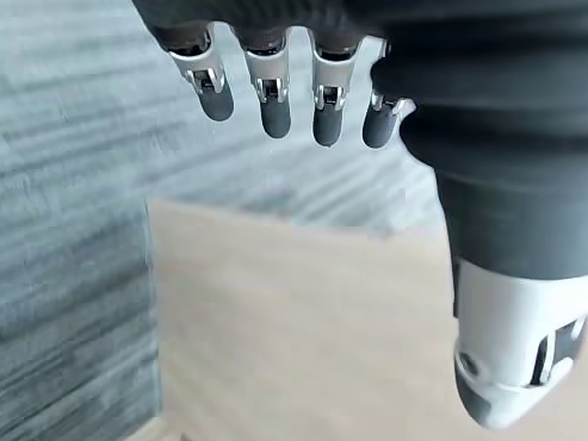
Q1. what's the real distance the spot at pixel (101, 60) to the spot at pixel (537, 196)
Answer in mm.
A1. About 669 millimetres, straight-line.

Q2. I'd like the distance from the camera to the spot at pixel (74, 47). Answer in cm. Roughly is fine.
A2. I'd estimate 56 centimetres.

